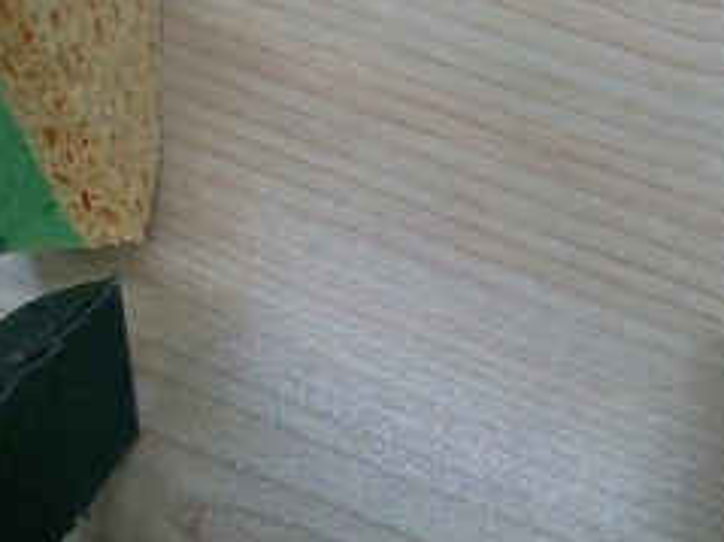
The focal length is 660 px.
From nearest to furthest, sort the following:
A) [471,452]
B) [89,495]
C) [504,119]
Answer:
[89,495] < [471,452] < [504,119]

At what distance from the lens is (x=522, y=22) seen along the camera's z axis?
0.13 m

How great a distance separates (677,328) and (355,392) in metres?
0.05

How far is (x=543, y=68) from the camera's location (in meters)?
0.12

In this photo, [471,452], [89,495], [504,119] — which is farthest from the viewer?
[504,119]

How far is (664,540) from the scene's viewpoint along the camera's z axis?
8.9 centimetres

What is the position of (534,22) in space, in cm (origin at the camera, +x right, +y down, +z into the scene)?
(3.5, -5.0, 13.0)

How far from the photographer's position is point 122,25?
0.10m

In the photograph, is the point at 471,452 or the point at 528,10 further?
the point at 528,10

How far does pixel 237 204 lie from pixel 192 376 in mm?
31

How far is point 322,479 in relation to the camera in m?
0.10

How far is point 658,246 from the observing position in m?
0.11

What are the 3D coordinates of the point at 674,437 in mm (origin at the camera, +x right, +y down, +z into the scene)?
(46, 25, 95)

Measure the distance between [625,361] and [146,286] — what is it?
77mm

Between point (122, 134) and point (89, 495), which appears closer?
point (89, 495)

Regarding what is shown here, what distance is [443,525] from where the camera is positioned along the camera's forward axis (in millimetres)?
92

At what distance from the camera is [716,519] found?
0.09m

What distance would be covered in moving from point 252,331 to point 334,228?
0.02 meters

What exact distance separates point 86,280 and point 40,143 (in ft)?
0.10

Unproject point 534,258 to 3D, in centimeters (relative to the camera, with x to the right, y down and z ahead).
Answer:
(2.9, -0.2, 10.8)

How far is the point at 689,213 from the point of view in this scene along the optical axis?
110 millimetres

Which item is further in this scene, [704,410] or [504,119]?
[504,119]

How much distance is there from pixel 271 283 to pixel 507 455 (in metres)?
0.05
